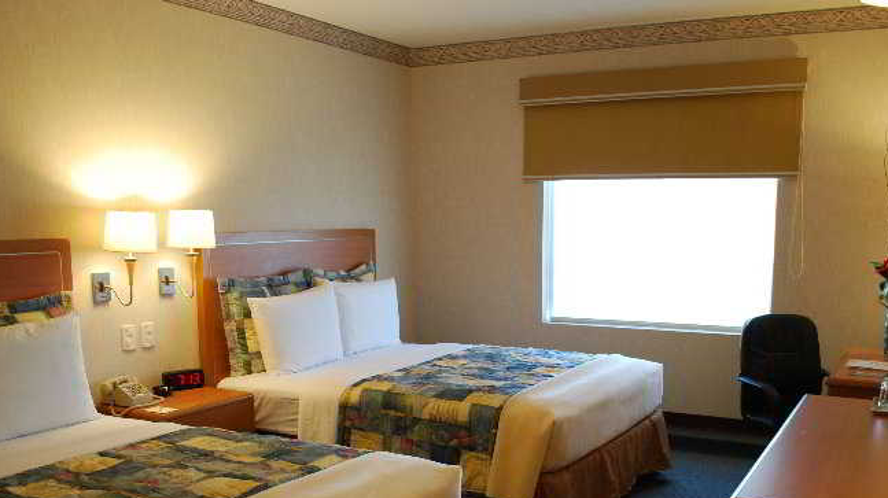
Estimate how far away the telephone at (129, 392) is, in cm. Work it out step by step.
Edges: (100, 397), (158, 397)
Actual size across the view ≈ 26.6 cm
Size in pixels = 158 − 100 = 58 px
Focal length ≈ 820 px
Depth = focal length × actual size ÷ size in pixels = 820 × 26.6 ÷ 58 = 376.1 cm
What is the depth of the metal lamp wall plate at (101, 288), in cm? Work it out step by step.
Edges: (100, 272), (103, 305)
Actual size across the view ≈ 14.3 cm
Size in pixels = √((103 − 100)² + (305 − 272)²) = 33 px
Depth = focal length × actual size ÷ size in pixels = 820 × 14.3 ÷ 33 = 355.3 cm
